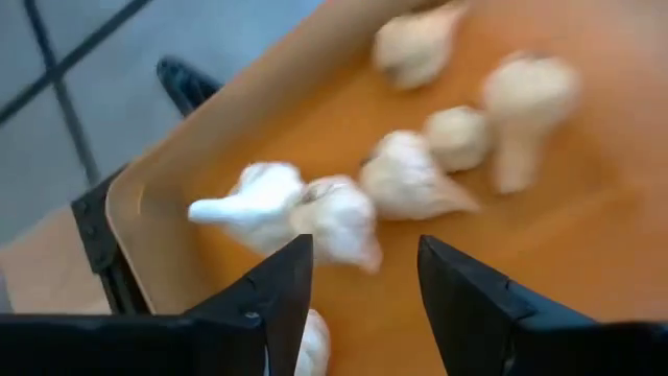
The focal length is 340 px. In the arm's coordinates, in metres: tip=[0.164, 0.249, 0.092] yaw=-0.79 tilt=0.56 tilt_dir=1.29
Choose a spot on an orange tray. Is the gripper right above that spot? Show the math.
Orange tray: pixel (585, 251)
Spot straight below the gripper: (402, 244)
Error right in the picture ~ 0.093 m
Error up in the picture ~ -0.004 m
Picture right, in the arm's axes = (cos(yaw), sin(yaw)) = (cos(-0.79), sin(-0.79)) = (0.704, -0.710)
Picture up, in the arm's axes = (-sin(yaw), cos(yaw)) = (0.710, 0.704)
Move = error right * picture right + error up * picture up = 0.093 * (0.704, -0.710) + (-0.004) * (0.710, 0.704) = (0.063, -0.069) m
New position = tip + move = (0.164, 0.249) + (0.063, -0.069) = (0.227, 0.180) m
Length of the move = sqrt(0.063**2 + (-0.069)**2) = 0.093 m
Lined up (within 0.02 m)? 0.093 >= 0.02, so no
